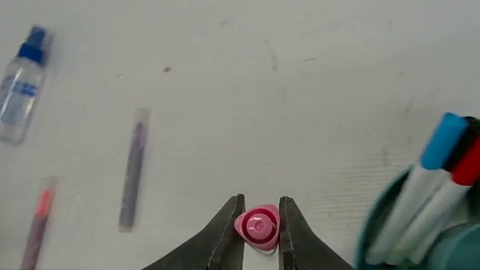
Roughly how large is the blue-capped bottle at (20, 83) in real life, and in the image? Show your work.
Actual size ≈ 12.8 cm
Endpoints: (2, 140), (39, 27)
Size in the image = √((39 − 2)² + (140 − 27)²) = 119 px
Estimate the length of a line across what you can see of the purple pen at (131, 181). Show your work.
Actual size ≈ 12.0 cm
Endpoints: (125, 230), (142, 109)
Size in the image = √((142 − 125)² + (230 − 109)²) = 122 px
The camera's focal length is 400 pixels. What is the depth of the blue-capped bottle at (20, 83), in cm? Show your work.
Distance = focal length × actual size / size in the image = 400 × 12.8 / 119 = 43.0 cm
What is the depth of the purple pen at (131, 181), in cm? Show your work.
Distance = focal length × actual size / size in the image = 400 × 12.0 / 122 = 39.3 cm
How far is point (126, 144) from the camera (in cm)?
39.4
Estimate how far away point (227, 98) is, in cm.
37.2
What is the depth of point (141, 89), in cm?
40.1
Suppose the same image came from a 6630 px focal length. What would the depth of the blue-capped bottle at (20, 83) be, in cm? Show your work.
Distance = focal length × actual size / size in the image = 6630 × 12.8 / 119 = 713.1 cm
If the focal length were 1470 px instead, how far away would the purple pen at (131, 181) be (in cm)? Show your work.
Distance = focal length × actual size / size in the image = 1470 × 12.0 / 122 = 144.6 cm
